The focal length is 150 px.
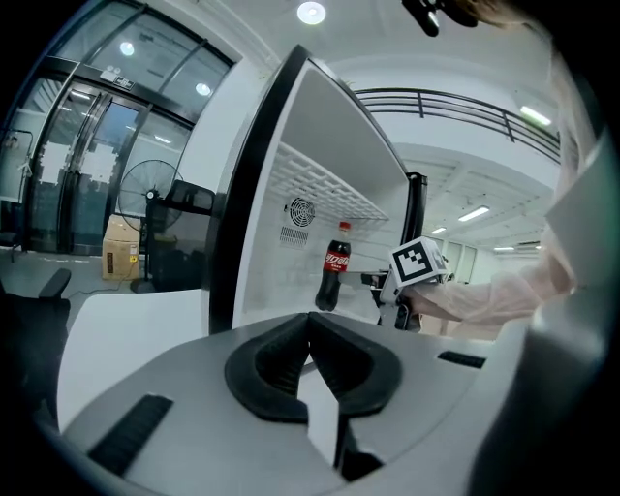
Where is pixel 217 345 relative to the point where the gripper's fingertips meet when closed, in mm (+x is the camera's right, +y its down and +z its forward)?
(-55, -1, -51)

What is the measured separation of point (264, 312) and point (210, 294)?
0.29 metres

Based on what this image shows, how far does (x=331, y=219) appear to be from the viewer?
0.47 metres

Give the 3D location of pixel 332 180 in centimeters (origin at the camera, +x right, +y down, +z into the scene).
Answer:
(4.1, -10.6, 23.1)

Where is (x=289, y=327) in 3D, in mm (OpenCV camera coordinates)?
(-12, 52, 83)

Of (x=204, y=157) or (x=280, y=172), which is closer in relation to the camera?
(x=280, y=172)

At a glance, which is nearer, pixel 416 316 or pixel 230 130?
pixel 416 316

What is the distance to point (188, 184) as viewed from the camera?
0.72 m

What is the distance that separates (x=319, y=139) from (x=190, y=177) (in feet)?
8.29

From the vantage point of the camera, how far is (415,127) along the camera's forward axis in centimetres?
129.3

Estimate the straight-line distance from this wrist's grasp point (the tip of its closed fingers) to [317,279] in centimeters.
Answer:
36.4

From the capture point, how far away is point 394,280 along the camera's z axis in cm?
21.1

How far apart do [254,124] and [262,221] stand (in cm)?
24.2

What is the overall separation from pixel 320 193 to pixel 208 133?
9.429 ft

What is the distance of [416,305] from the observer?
0.20 meters

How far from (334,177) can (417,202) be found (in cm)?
28.5

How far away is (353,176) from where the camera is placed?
1.220ft

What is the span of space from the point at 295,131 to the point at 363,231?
328 mm

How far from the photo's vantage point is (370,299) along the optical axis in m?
0.38

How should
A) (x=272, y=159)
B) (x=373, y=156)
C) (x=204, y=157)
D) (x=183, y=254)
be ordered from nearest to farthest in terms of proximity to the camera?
(x=272, y=159), (x=373, y=156), (x=183, y=254), (x=204, y=157)

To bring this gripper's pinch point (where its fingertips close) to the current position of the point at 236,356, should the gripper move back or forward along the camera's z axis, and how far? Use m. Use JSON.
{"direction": "back", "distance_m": 0.056}

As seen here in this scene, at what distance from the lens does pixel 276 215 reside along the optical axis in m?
0.35

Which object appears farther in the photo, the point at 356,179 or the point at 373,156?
the point at 356,179

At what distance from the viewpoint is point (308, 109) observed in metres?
0.18

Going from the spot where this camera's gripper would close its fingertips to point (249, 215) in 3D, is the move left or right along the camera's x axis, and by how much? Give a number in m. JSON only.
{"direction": "left", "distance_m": 0.057}

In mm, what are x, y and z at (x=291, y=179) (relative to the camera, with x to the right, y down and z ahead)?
(-32, -121, 259)

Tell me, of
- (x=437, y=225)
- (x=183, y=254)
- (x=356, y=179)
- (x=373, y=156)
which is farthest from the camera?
(x=437, y=225)
